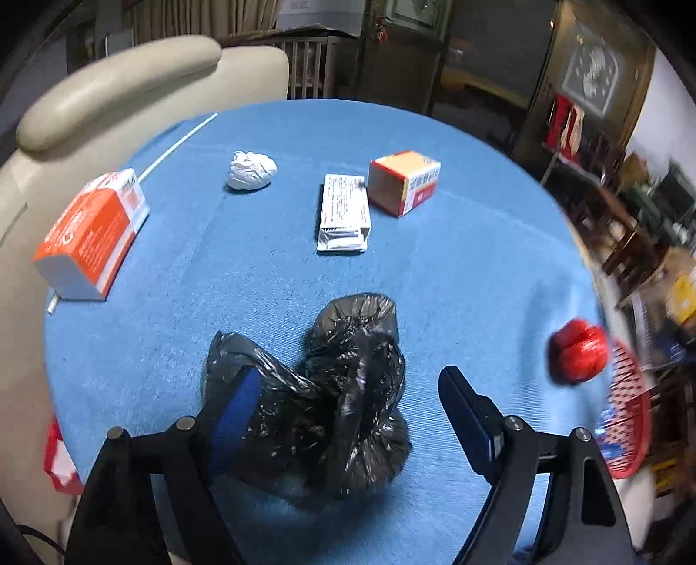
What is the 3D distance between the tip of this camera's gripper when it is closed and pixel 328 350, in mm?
15

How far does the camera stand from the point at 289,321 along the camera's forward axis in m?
0.193

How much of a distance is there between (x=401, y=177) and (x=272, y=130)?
0.312 m

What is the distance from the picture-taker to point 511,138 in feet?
6.651

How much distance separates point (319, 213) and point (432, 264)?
4.93 inches

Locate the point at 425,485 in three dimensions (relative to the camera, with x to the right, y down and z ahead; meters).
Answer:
(0.049, 0.118, 0.133)

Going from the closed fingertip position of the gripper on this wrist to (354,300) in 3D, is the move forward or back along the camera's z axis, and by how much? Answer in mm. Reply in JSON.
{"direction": "forward", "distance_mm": 28}

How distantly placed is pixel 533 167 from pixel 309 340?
9.322 ft

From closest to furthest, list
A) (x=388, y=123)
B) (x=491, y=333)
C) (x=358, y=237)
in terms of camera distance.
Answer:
(x=491, y=333) → (x=358, y=237) → (x=388, y=123)

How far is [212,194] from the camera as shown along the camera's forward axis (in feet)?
0.903

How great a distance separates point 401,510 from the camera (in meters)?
0.123

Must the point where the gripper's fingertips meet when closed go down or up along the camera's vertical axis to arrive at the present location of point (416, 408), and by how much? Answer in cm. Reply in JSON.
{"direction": "down", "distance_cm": 3.9}

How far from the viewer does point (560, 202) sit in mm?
1816

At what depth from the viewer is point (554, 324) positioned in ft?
0.707

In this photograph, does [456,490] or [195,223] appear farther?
[195,223]

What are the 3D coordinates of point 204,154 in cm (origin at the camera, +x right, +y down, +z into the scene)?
(-23.2, -23.5, 34.3)

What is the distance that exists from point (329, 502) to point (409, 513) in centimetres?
5.1

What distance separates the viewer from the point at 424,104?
187.7 cm

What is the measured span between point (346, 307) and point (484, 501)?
165 mm

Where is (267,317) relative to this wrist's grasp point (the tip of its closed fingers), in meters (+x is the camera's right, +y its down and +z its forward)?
(-0.060, -0.021, 0.063)

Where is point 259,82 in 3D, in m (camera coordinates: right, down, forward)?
(-0.270, -0.664, 0.586)

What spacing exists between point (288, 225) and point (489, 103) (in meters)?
2.845

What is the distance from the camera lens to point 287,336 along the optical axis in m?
0.186

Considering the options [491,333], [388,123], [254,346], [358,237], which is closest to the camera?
[254,346]

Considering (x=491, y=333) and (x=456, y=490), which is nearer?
(x=456, y=490)

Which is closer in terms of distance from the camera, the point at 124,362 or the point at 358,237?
the point at 124,362

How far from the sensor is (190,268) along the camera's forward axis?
211 millimetres
